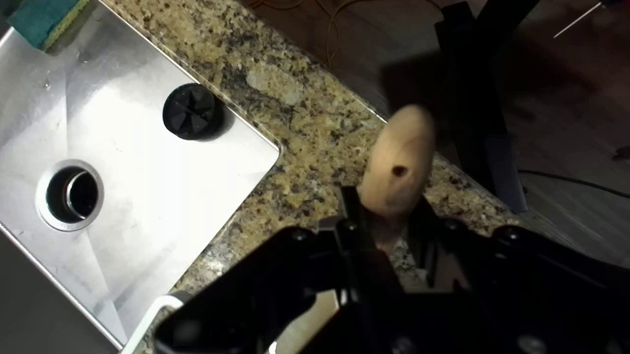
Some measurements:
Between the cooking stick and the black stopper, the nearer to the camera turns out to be the cooking stick.
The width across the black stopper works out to 8.7 centimetres.
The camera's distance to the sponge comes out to 55.5 centimetres.
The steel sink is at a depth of 55.4 centimetres.
